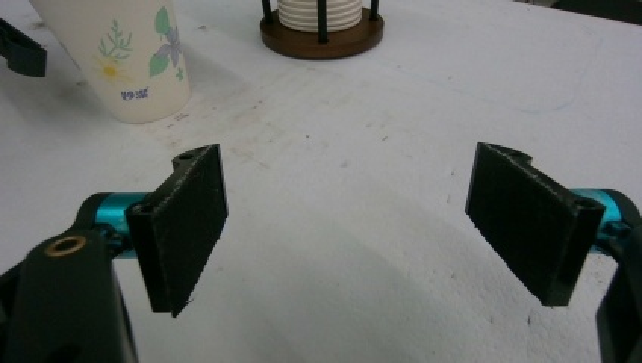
the camera and the point at (565, 23) more than 60 cm apart? No.
the camera and the point at (579, 94) more than 10 cm apart? Yes.
the camera and the point at (56, 71) more than 20 cm apart? Yes.
the camera and the point at (103, 165) more than 10 cm apart? Yes.
the camera and the point at (165, 168) more than 40 cm apart? No.
the camera and the point at (137, 23) more than 21 cm apart? No.
From where this photo was taken, how far away is the point at (294, 17)? Give it in centimetres. Round it. Reply in plain English. It's 26 cm away.
